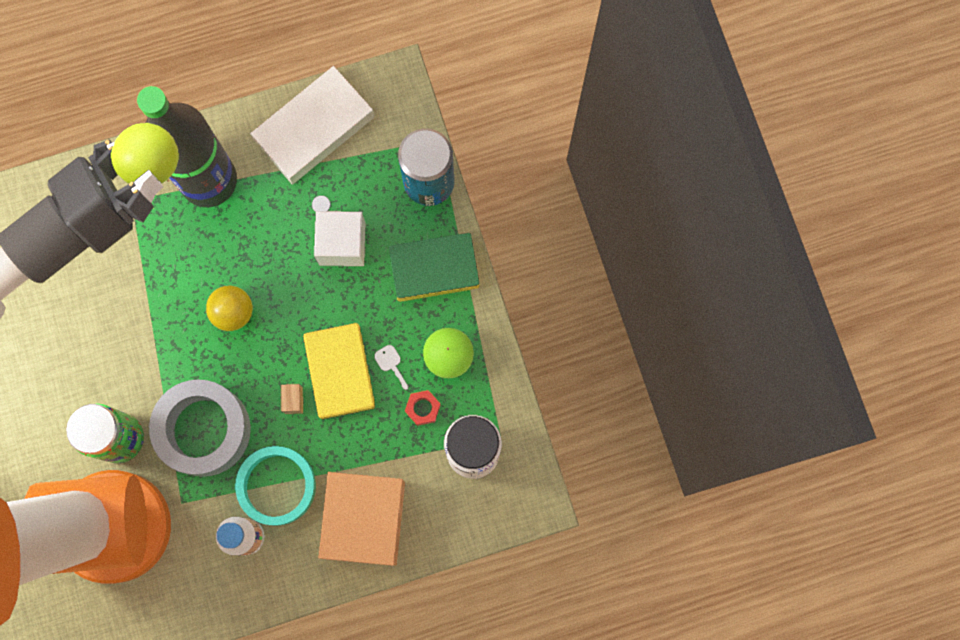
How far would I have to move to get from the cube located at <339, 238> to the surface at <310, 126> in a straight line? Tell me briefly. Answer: Around 0.5ft, point to point.
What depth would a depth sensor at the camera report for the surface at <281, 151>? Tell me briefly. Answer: Looks like 5.5ft.
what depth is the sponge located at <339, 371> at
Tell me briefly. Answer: The camera is 5.4ft from the sponge located at <339, 371>.
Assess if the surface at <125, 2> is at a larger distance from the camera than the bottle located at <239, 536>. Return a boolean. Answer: true
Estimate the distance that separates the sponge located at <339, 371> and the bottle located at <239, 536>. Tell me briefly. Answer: 0.8ft
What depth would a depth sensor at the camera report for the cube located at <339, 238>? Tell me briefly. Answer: It's about 5.4ft away.
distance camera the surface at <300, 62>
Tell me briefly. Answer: About 8.5ft from the camera.
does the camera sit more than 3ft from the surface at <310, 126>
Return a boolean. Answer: true
